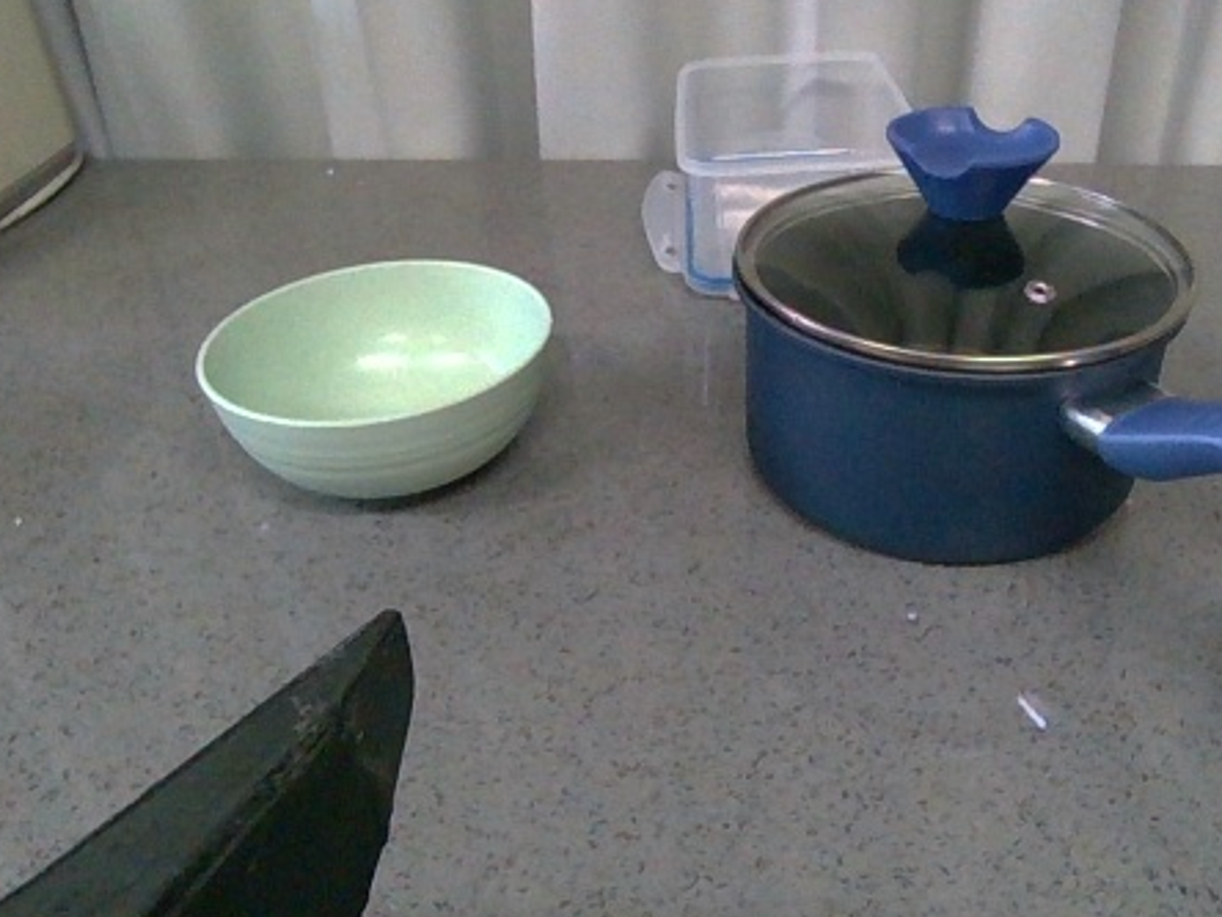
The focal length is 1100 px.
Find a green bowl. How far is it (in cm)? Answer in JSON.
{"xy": [381, 375], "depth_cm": 48.8}
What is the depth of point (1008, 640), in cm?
36.7
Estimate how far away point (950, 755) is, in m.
0.33
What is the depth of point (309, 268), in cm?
61.8
